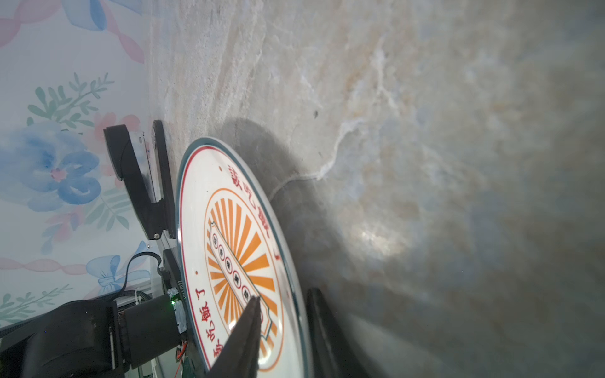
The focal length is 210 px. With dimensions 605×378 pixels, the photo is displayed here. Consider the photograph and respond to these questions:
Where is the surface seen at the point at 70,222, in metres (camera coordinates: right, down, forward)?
(-0.436, 0.063, 0.423)

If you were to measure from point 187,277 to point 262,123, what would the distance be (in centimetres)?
17.3

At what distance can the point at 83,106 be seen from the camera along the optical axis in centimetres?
37.2

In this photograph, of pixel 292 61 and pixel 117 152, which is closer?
pixel 292 61

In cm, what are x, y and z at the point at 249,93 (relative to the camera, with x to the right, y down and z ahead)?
(-2.2, -5.0, 11.8)

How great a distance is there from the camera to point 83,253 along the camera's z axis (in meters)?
0.456

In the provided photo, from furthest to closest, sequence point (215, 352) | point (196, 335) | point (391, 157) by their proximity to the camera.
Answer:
point (196, 335), point (215, 352), point (391, 157)

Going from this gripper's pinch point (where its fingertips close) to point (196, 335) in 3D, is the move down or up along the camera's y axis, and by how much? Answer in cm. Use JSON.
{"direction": "down", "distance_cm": 7.4}

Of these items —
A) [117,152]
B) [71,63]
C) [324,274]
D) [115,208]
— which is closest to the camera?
[324,274]

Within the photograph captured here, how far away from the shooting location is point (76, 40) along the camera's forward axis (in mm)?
339

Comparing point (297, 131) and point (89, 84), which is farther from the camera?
point (89, 84)

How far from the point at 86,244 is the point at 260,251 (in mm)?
548

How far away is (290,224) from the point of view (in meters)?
0.102

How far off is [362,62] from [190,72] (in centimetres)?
17.2

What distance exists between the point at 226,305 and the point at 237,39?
166mm

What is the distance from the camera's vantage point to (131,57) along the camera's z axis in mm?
386

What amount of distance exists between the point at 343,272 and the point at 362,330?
0.77 inches

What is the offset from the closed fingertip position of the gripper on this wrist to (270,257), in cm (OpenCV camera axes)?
(-1.0, -2.0, 0.6)

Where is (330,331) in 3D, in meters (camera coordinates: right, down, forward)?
(0.014, 0.045, 0.072)

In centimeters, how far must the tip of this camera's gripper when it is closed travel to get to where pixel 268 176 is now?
6.0

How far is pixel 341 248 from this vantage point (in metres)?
0.080

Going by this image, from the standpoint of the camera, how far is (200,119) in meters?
0.179

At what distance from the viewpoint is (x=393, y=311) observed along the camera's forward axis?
0.067 metres

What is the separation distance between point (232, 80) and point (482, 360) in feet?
0.500

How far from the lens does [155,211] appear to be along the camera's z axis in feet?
0.915

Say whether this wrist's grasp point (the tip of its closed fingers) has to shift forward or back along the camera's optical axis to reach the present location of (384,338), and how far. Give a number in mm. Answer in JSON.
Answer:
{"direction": "back", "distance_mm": 25}

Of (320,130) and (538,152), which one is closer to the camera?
(538,152)
